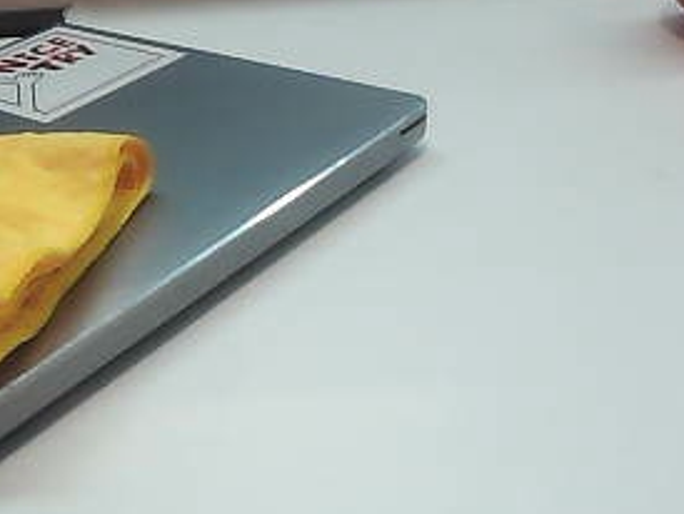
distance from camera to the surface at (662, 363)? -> 14.0 inches.
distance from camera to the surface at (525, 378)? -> 13.8 inches.
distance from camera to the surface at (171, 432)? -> 13.0 inches.
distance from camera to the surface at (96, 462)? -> 12.6 inches.
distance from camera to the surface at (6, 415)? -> 12.6 inches.
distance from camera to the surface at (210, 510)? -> 11.9 inches.
